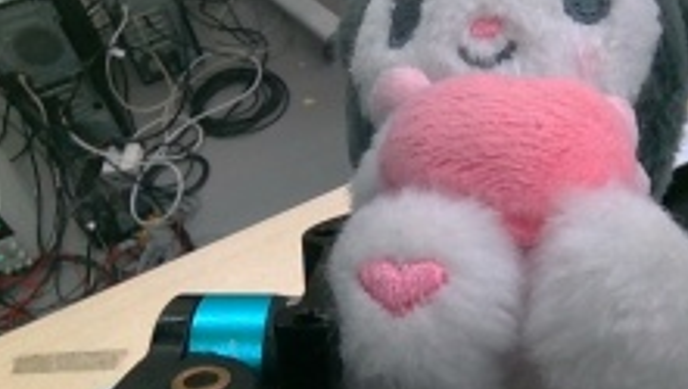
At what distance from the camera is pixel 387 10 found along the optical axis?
8.8 centimetres

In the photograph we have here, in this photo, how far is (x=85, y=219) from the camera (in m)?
1.386

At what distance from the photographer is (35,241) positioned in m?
1.388

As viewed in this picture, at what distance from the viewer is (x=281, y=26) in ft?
5.732

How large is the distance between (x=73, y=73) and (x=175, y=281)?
3.588 ft

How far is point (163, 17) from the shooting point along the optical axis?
1574 mm

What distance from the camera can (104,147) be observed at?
148.2cm

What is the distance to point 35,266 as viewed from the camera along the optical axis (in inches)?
53.77

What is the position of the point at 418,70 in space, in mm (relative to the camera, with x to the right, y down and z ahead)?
(9, -15, 80)

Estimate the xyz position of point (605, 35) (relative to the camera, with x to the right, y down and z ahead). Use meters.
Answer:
(0.031, -0.019, 0.078)

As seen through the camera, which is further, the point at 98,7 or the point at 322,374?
the point at 98,7

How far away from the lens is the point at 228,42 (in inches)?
67.79

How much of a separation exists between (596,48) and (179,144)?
1472 millimetres

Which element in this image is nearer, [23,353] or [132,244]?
[23,353]

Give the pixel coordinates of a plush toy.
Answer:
(512, 175)

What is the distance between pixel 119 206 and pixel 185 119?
0.252m

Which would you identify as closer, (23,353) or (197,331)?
(197,331)

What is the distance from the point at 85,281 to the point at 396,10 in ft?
4.408
